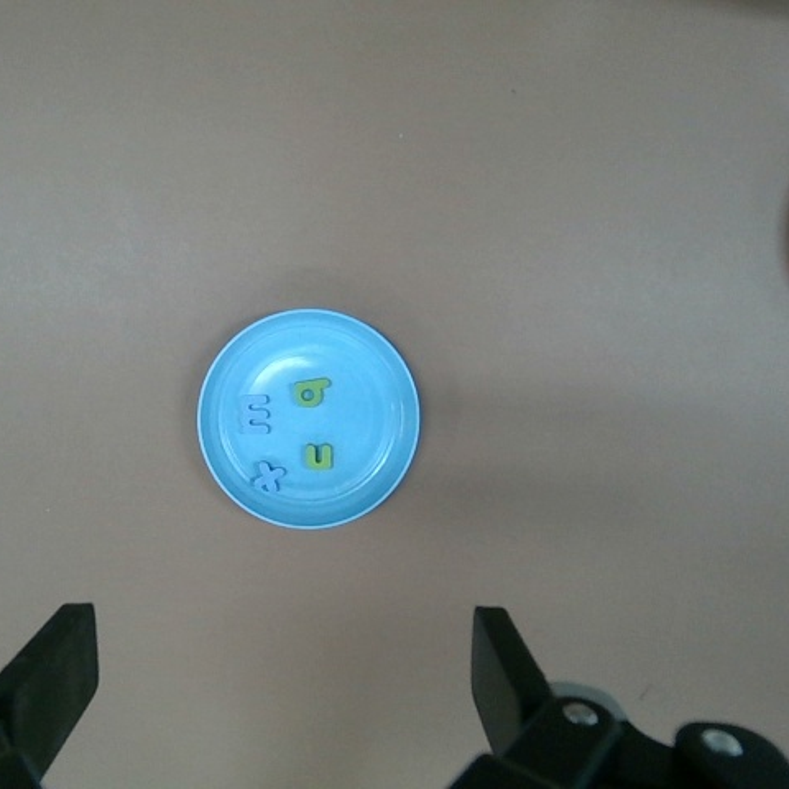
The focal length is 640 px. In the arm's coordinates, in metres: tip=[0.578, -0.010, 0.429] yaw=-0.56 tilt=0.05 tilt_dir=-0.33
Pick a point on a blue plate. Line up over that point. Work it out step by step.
Blue plate: at (309, 411)
Going straight down, the gripper lands at: (293, 432)
Offset right in the image ≈ 0.017 m
Offset up in the image ≈ 0.019 m
Image right, in the arm's axes = (cos(yaw), sin(yaw)) = (cos(-0.56), sin(-0.56)) = (0.847, -0.531)
Image up, in the arm's axes = (-sin(yaw), cos(yaw)) = (0.531, 0.847)
Move = offset right * image right + offset up * image up = 0.017 * (0.847, -0.531) + 0.019 * (0.531, 0.847) = (0.024, 0.007) m
Target = tip + move = (0.578, -0.010) + (0.024, 0.007) = (0.602, -0.003) m
Length of the move = sqrt(0.024^2 + 0.007^2) = 0.025 m
Lined up before moving (within 0.02 m)? 0.025 >= 0.02, so no
